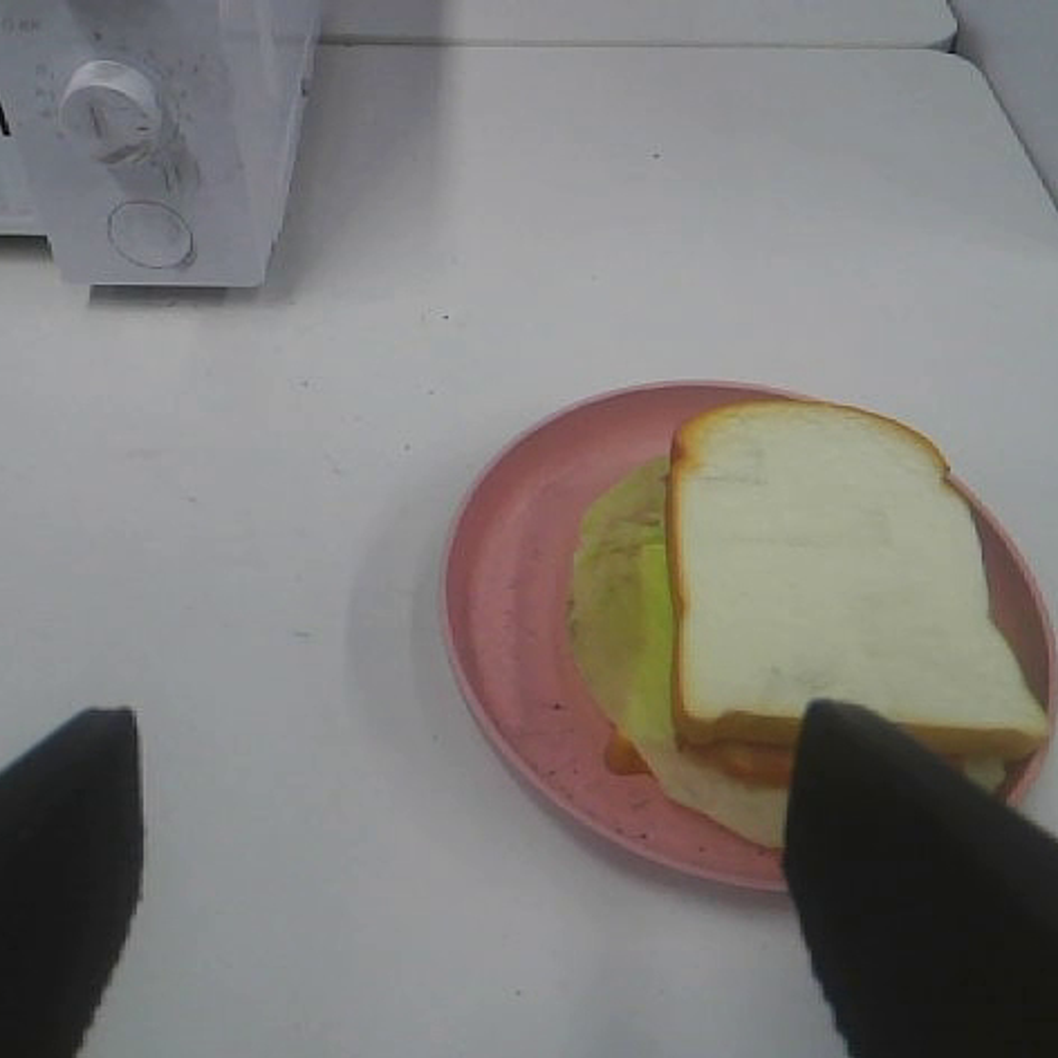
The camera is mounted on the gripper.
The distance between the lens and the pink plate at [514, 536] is 43.7 centimeters.
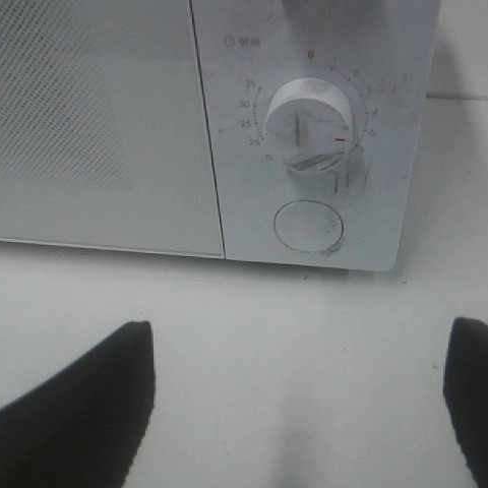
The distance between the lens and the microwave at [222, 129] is 22.9 centimeters.
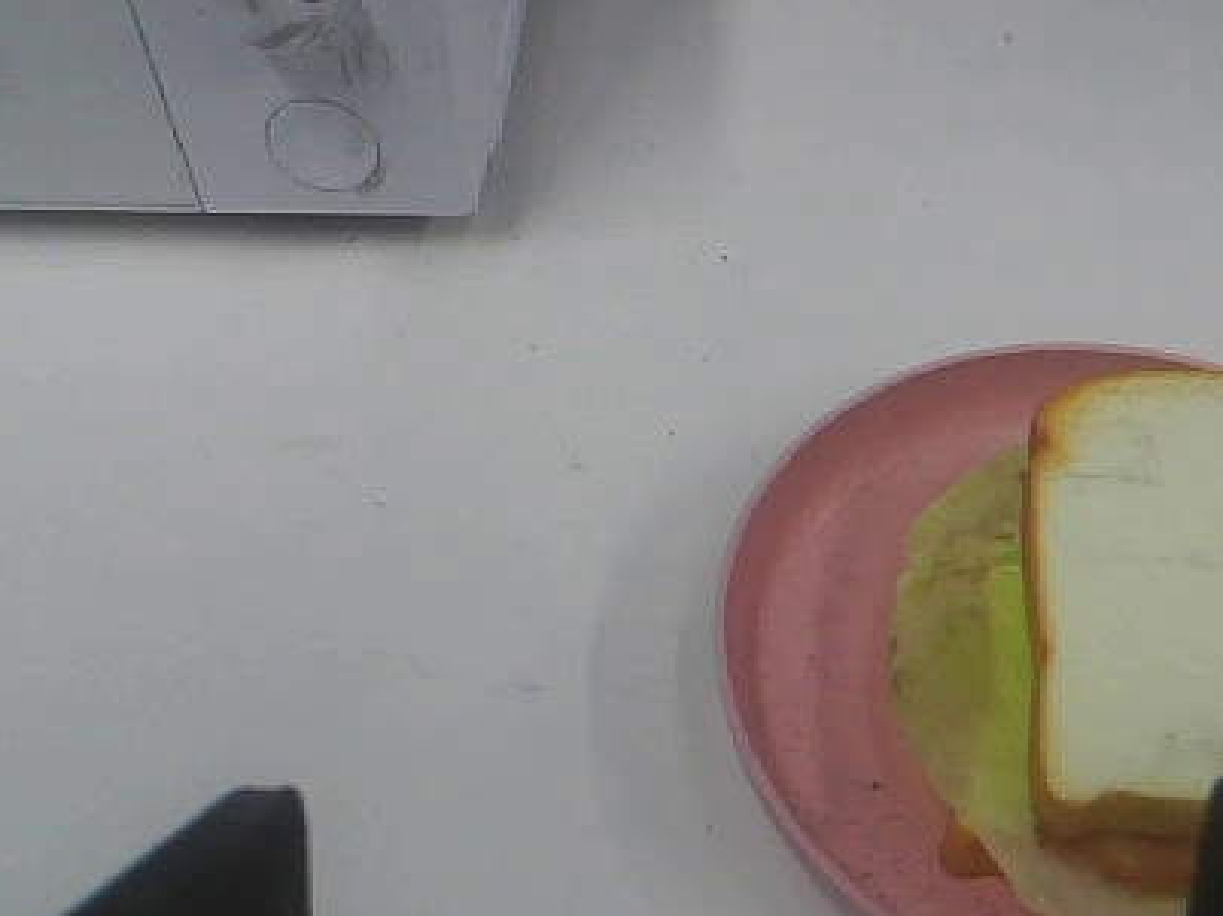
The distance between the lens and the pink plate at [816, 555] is 43.7 centimeters.
